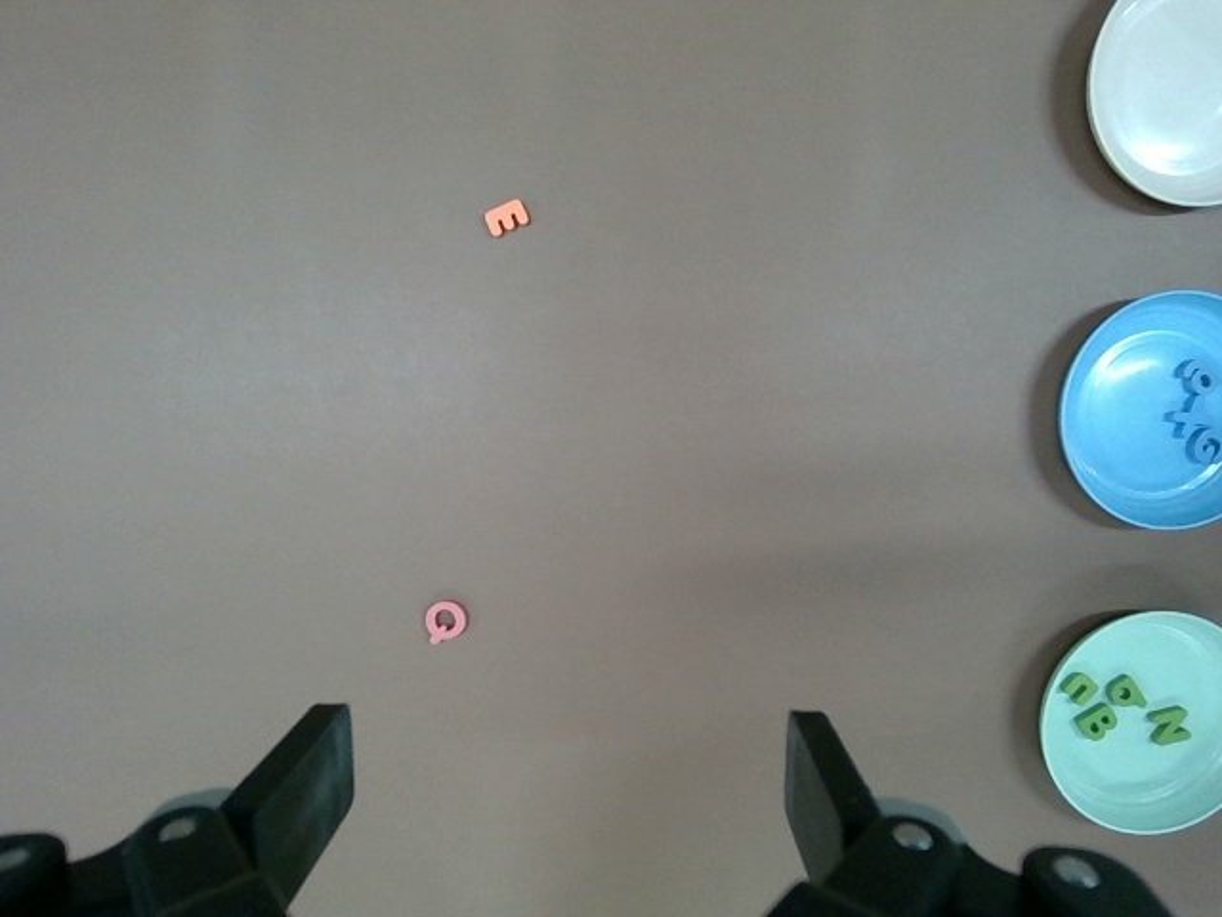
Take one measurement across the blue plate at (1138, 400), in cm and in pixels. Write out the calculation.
Physical span ≈ 18.8 cm
Opposite edges: (1140, 300), (1140, 526)
Span in the image = 526 - 300 = 226 px
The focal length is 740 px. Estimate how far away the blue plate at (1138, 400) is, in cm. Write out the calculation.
Distance from the camera = focal length * physical span / span in the image = 740 * 18.8 / 226 = 61.6 cm
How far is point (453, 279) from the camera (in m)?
0.599
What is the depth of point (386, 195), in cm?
59.1
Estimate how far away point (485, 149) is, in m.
0.591
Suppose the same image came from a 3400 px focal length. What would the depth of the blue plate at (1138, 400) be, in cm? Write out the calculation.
Distance from the camera = focal length * physical span / span in the image = 3400 * 18.8 / 226 = 282.8 cm
